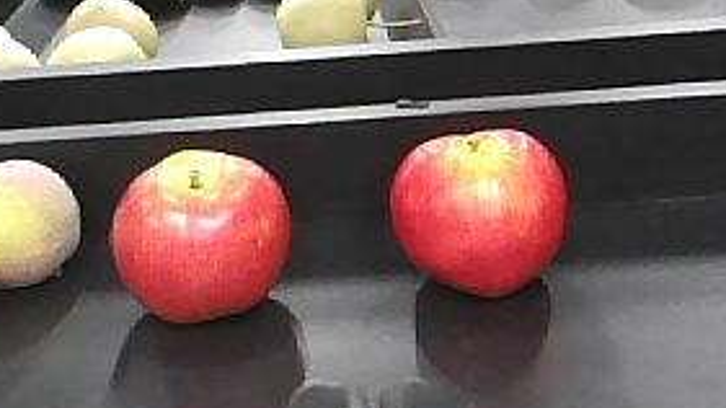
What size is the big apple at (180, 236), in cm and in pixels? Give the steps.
True span ≈ 9.6 cm
Endpoints: (112, 236), (290, 236)
Span in the image = 290 − 112 = 178 px
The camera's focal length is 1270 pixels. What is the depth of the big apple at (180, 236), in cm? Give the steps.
Depth = focal length × true span / span in the image = 1270 × 9.6 / 178 = 68.5 cm
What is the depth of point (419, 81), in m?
0.900
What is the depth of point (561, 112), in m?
0.788
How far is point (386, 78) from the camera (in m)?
0.899
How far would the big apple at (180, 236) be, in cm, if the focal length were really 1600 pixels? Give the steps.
Depth = focal length × true span / span in the image = 1600 × 9.6 / 178 = 86.3 cm
